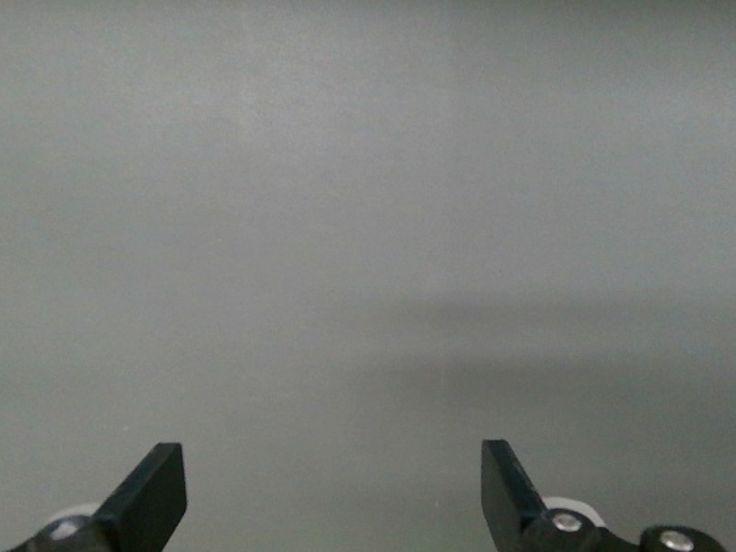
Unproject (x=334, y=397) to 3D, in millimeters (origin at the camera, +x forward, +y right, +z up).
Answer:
(593, -39, -142)

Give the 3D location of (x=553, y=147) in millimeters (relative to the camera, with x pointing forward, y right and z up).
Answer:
(535, 195, 134)

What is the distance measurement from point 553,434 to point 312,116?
454 millimetres

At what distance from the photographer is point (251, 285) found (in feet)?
1.869

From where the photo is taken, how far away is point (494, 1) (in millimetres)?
509

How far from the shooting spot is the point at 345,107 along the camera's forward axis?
1.743 ft

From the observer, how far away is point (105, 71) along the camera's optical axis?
529 millimetres

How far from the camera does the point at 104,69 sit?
0.529 meters

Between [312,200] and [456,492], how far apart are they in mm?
388

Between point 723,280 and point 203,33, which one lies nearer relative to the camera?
point 203,33

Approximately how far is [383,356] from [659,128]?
1.251 feet

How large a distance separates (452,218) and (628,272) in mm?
204

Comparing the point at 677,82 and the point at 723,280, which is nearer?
the point at 677,82

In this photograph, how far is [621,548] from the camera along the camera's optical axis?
0.338 ft

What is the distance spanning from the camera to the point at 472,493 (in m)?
0.614

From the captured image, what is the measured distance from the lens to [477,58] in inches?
20.45

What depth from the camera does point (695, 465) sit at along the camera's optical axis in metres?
0.601

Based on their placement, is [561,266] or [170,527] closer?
[170,527]

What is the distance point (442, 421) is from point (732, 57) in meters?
0.489

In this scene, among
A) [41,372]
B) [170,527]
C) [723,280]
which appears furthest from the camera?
[41,372]

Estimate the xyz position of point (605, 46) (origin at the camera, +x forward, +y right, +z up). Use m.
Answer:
(0.515, 0.240, 0.232)

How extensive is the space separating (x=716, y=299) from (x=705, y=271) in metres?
0.036

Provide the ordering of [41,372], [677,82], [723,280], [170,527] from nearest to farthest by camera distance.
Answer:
1. [170,527]
2. [677,82]
3. [723,280]
4. [41,372]
